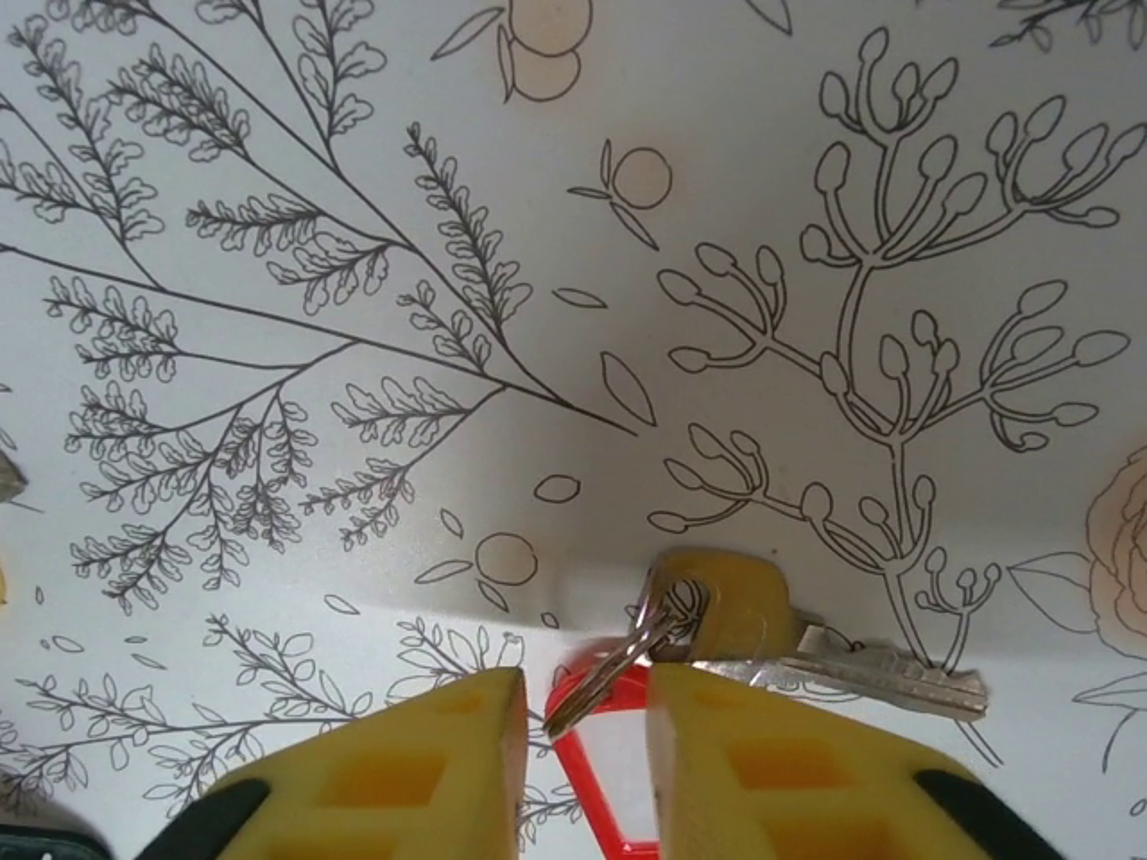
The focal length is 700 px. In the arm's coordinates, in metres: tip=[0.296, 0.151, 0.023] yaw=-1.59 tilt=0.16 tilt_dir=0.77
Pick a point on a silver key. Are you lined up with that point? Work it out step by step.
Silver key: pixel (882, 672)
Spot straight below the gripper: (595, 642)
Error right in the image ≈ 0.042 m
Error up in the image ≈ -0.003 m
Image right, in the arm's axes = (cos(yaw), sin(yaw)) = (cos(-1.59), sin(-1.59)) = (-0.019, -1.000)
Image up, in the arm's axes = (-sin(yaw), cos(yaw)) = (1.000, -0.019)
Move = error right * image right + error up * image up = 0.042 * (-0.019, -1.000) + (-0.003) * (1.000, -0.019) = (-0.004, -0.042) m
New position = tip + move = (0.296, 0.151) + (-0.004, -0.042) = (0.292, 0.109) m
Length of the move = sqrt((-0.004)^2 + (-0.042)^2) = 0.042 m
Lined up (within 0.02 m)? 0.042 >= 0.02, so no
